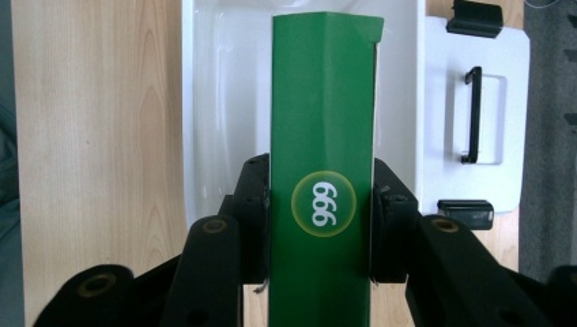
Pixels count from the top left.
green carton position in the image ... x=321, y=102
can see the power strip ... no
